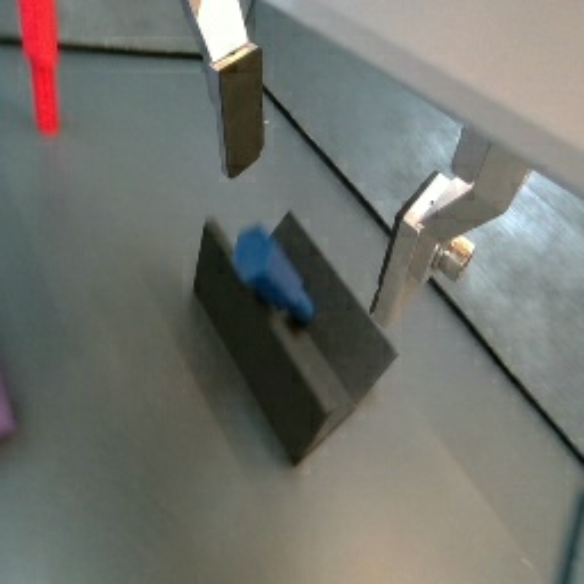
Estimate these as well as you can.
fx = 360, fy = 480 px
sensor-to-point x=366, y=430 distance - 9.8 inches
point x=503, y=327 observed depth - 13.6 inches
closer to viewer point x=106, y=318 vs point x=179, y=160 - point x=106, y=318
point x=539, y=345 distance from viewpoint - 13.1 inches
